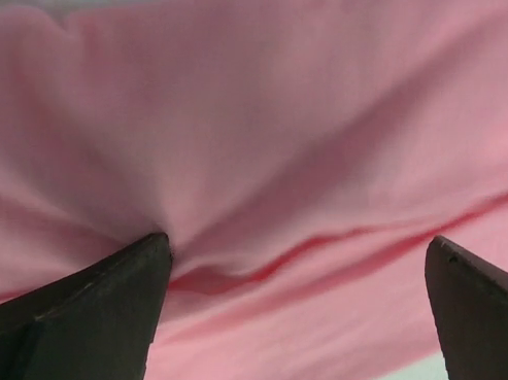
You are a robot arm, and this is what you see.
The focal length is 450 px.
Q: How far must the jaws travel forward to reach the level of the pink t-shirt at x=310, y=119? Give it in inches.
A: around 1.3 inches
